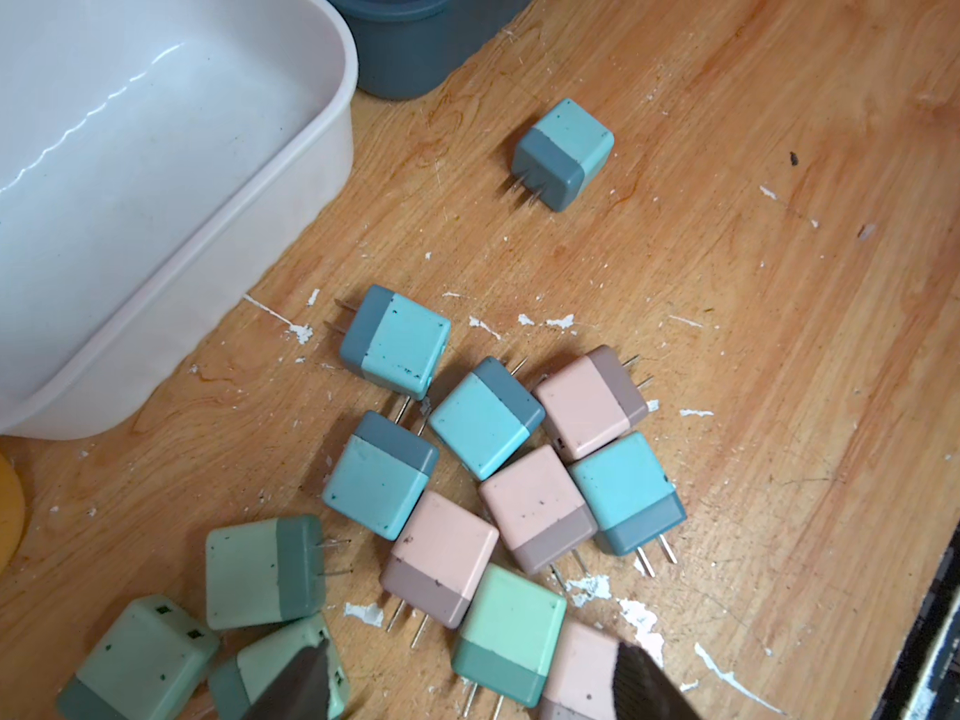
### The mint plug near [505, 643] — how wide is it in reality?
4.1 centimetres

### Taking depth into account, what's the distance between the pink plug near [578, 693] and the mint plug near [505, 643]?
3.7 centimetres

